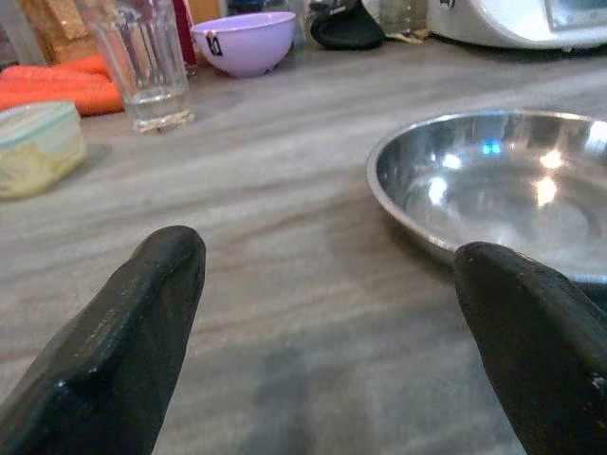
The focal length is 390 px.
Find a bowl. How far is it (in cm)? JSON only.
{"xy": [245, 45], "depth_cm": 46.2}
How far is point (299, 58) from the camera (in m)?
0.559
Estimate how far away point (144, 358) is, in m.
0.066
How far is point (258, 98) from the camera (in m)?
0.421
